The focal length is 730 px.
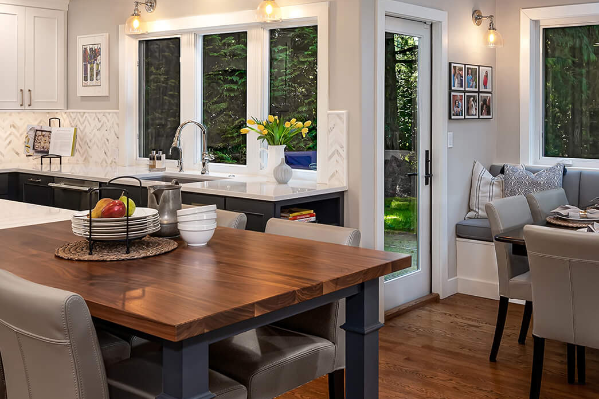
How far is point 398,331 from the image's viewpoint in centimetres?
460

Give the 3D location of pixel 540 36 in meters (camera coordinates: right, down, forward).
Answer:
(1.96, -1.32, 5.62)

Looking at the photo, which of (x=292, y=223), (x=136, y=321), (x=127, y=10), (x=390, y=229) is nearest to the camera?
(x=136, y=321)

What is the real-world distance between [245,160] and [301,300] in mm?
3431

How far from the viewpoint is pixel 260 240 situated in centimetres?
272

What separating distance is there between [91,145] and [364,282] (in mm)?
4770

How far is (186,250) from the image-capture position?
2556mm

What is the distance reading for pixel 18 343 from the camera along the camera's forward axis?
1921mm

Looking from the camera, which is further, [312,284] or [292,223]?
[292,223]

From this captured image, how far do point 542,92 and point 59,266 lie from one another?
4.40 m

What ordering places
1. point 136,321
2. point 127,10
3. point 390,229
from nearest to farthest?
point 136,321 → point 390,229 → point 127,10

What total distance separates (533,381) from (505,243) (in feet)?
2.54

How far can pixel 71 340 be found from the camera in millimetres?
1769

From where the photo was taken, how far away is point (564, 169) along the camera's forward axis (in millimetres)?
5328

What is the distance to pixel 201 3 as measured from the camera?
5388 mm

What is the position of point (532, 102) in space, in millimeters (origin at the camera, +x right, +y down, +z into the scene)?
(1865, -771, 5611)

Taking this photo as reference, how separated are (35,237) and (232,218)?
76 centimetres

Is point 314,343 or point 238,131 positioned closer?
point 314,343

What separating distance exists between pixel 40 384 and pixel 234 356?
61cm

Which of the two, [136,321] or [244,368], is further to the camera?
[244,368]

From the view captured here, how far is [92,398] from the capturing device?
1.83 meters

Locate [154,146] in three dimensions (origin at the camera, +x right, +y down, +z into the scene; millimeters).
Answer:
(-1180, -458, 6133)

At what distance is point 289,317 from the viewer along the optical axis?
2.52 m
